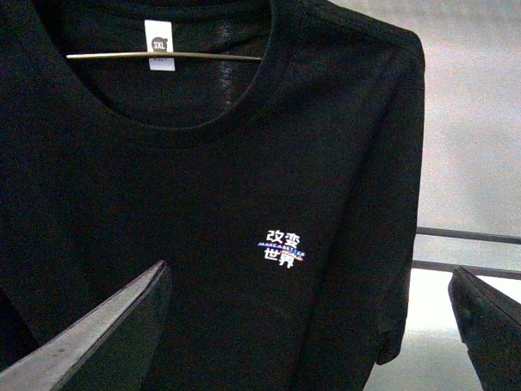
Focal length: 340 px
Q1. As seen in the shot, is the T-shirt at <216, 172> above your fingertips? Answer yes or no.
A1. Yes.

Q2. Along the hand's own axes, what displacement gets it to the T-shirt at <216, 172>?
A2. Left 2.1 inches, down 1.5 inches, forward 6.7 inches.

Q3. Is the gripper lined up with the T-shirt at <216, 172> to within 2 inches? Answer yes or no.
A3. No.

